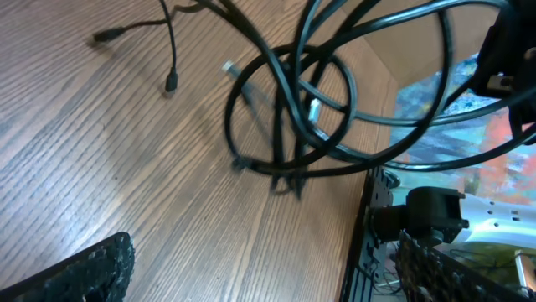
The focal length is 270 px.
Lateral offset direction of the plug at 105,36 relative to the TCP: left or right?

left

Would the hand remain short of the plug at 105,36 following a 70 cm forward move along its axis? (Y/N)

N

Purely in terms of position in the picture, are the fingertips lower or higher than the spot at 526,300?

higher

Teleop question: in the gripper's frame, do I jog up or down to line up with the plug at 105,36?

up

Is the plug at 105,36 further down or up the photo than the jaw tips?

up

